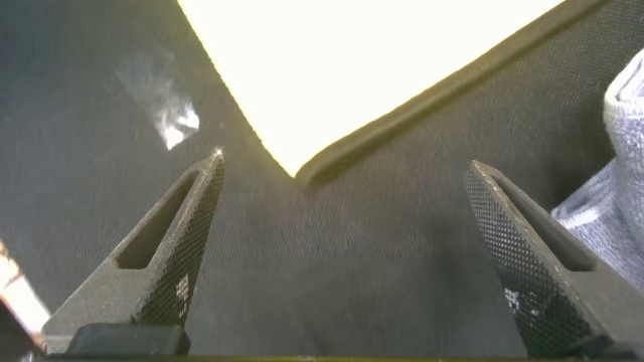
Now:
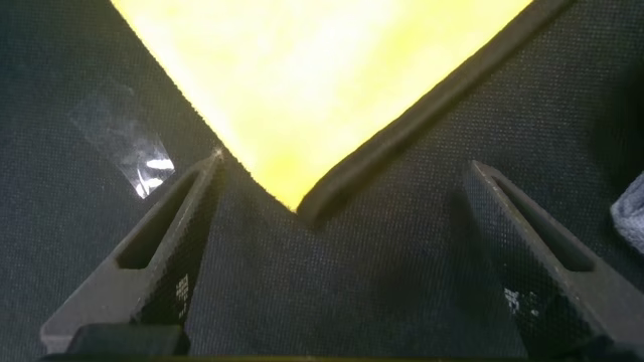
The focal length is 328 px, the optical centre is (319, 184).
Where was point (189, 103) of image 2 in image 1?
[219, 74]
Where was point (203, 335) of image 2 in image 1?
[203, 269]
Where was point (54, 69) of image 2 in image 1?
[109, 29]
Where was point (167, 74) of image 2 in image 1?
[204, 48]
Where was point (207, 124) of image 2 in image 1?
[232, 95]
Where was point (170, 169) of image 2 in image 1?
[195, 127]
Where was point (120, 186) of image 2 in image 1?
[151, 136]
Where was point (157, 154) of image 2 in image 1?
[186, 112]
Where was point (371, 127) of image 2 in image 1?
[367, 115]
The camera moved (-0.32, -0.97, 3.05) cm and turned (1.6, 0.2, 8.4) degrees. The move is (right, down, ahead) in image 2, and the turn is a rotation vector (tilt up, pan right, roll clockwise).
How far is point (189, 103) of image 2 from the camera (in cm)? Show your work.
Same point in image 1: (219, 74)
Lens distortion: small
Without the rotation = (219, 74) rotated by (-1.6, -0.2, -8.4) degrees = (204, 100)
Parallax in x = 204 − 189 = 15 px
Pixels from centre = 204 − 319 = -115 px
Depth = (focal length × move right − pixels from centre × move ahead) ÷ parallax = (328 × (-0.32) − (-115) × 3.05) ÷ 15 = (-104.96 − (-350.75)) ÷ 15 = 245.79 ÷ 15 = 16.4 cm
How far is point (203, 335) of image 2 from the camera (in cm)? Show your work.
Same point in image 1: (203, 269)
Lens distortion: small
Without the rotation = (203, 269) rotated by (-1.6, -0.2, -8.4) degrees = (215, 295)
Parallax in y = 295 − 335 = -40 px
Pixels from centre = 295 − 184 = 111 px
Depth = (focal length × move down − pixels from centre × move ahead) ÷ parallax = (328 × (-0.97) − 111 × 3.05) ÷ (-40) = (-318.16 − 338.55) ÷ (-40) = -656.71 ÷ (-40) = 16.4 cm
